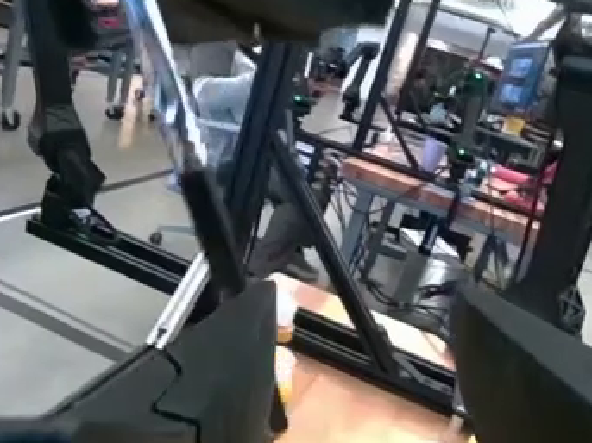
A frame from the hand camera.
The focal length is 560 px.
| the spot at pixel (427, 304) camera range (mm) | 2849 |
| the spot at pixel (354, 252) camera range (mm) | 1948 |
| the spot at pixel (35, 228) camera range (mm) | 749 |
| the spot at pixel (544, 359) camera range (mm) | 73 |
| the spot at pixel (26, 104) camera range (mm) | 3881 |
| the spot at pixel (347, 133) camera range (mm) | 2129 |
